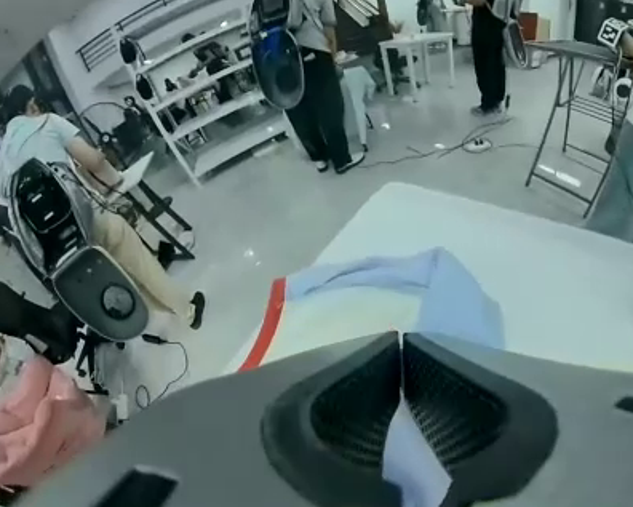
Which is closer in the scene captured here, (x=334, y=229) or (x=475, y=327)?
(x=475, y=327)

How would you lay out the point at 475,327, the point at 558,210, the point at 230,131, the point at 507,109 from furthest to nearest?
the point at 230,131, the point at 507,109, the point at 558,210, the point at 475,327

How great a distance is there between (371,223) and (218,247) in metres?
1.743

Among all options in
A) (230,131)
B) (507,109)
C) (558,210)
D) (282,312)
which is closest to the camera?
(282,312)

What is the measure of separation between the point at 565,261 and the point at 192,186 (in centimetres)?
328.0

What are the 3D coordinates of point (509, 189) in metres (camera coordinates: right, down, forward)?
(1.270, -0.409, 1.224)

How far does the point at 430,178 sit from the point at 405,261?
154.4 cm

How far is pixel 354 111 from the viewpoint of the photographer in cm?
168.5

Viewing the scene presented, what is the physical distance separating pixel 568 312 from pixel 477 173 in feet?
5.415

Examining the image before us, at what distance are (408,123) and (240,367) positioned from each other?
8.395ft

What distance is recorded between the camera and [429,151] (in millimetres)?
1746

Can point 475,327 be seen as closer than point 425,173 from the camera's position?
Yes

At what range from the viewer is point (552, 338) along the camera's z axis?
0.170m

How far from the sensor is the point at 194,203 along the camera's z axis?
2521 mm

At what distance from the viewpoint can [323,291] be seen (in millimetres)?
324

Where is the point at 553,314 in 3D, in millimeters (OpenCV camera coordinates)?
(251, 81, 182)

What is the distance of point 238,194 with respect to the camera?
2310 mm

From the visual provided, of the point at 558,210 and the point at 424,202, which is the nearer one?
the point at 424,202

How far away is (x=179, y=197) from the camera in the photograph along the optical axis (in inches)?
109.22

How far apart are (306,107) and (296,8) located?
0.674 metres

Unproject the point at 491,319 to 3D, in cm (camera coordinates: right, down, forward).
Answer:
(17.7, 7.7, 20.7)

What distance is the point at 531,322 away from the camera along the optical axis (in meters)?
0.191

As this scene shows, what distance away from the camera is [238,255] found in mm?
1764
